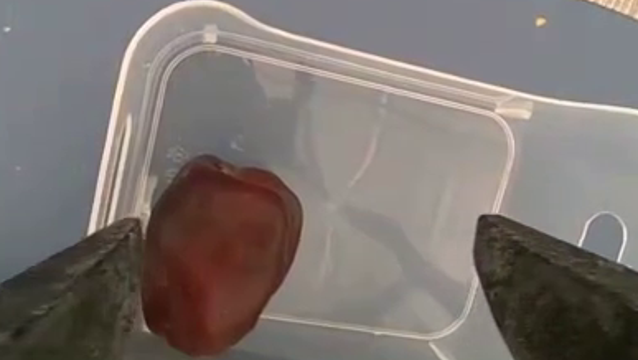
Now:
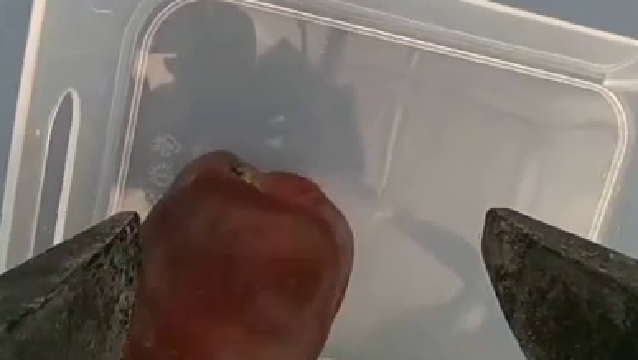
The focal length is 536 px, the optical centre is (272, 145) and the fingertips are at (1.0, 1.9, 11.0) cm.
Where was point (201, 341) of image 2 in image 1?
[198, 277]
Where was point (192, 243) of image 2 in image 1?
[188, 213]
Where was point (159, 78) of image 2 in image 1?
[172, 102]
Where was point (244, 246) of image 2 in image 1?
[224, 214]
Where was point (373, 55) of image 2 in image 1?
[321, 87]
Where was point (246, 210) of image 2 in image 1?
[224, 191]
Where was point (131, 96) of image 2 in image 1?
[153, 114]
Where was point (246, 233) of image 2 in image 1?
[225, 206]
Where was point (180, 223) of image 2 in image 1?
[180, 201]
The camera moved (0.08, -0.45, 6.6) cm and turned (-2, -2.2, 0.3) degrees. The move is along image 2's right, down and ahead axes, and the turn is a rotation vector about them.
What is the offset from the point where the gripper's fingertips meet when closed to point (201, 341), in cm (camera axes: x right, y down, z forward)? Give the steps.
Match in image 1: (198, 277)
Lens distortion: small
With the camera's turn undone = (198, 277) rotated by (2, 2.2, -0.3) degrees = (220, 257)
Shift in y = 257 - 341 = -84 px
Pixels from centre = 257 - 145 = 112 px
Depth = (focal length · move down - pixels from centre · move ahead) / shift = (536 · (-0.45) - 112 · 6.6) / (-84) = (-241.2 - 739.2) / (-84) = -980.4 / (-84) = 11.7 cm
Right of the camera = (x - centre x) · depth / focal length = (201 - 272) · 11.7 / 536 = -1.5 cm
Down from the camera = (y - centre y) · depth / focal length = (341 - 145) · 11.7 / 536 = 4.3 cm
From the fingertips = (right, down, depth) - fingertips = (-1.5, 4.3, 11.7) - (1.0, 1.9, 11.0) = (-2.5, 2.4, 0.7) cm
Would the fingertips close on that exact spot? no
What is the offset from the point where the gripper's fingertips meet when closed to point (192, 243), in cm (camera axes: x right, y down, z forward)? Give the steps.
Match in image 1: (188, 213)
Lens distortion: small
With the camera's turn undone = (188, 213) rotated by (2, 2.2, -0.3) degrees = (210, 194)
Shift in y = 194 - 243 = -49 px
Pixels from centre = 194 - 145 = 49 px
Depth = (focal length · move down - pixels from centre · move ahead) / shift = (536 · (-0.45) - 49 · 6.6) / (-49) = (-241.2 - 323.4) / (-49) = -564.6 / (-49) = 11.5 cm
Right of the camera = (x - centre x) · depth / focal length = (192 - 272) · 11.5 / 536 = -1.7 cm
Down from the camera = (y - centre y) · depth / focal length = (243 - 145) · 11.5 / 536 = 2.1 cm
From the fingertips = (right, down, depth) - fingertips = (-1.7, 2.1, 11.5) - (1.0, 1.9, 11.0) = (-2.7, 0.2, 0.5) cm
Would the fingertips close on that exact spot? maybe
